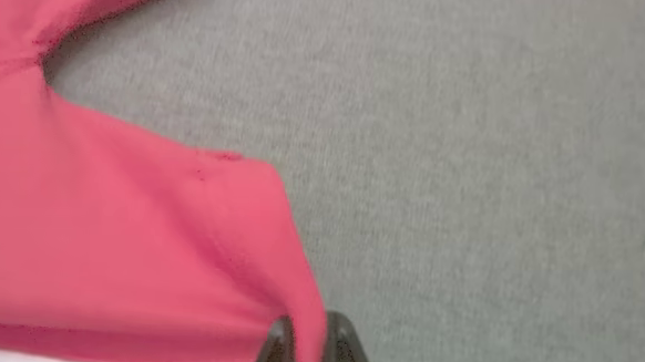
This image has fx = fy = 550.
**Let me know whether the spot at 430,221 is farther from the camera than 0.1 metres. (Y/N)**
Y

**closest to cam between the spot at 388,52 and the spot at 0,116?**
The spot at 0,116

**Looking at this photo, is the spot at 580,339 or the spot at 387,44 farther from where the picture was taken?**
The spot at 387,44

**From where this photo was taken, how far away is the spot at 631,360?**
0.217 metres

